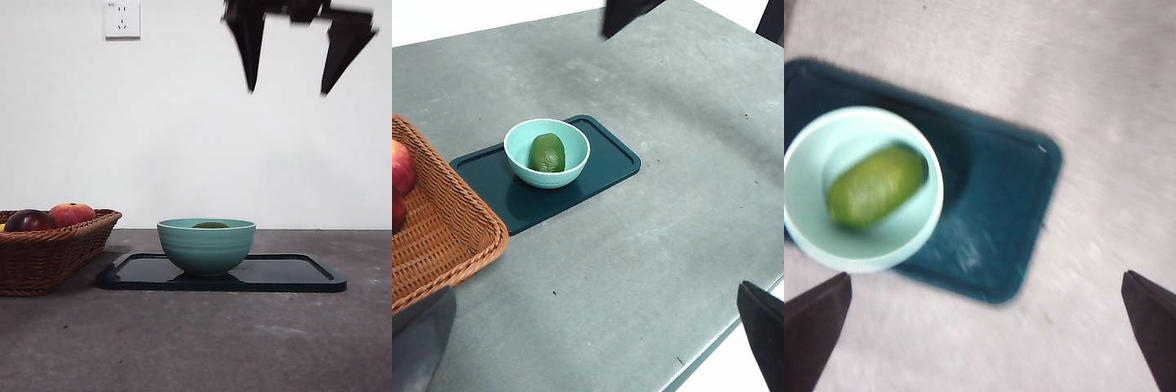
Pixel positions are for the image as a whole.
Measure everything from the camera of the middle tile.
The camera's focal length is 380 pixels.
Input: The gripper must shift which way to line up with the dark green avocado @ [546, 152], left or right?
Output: left
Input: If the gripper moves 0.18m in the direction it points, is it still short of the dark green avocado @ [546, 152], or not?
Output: yes
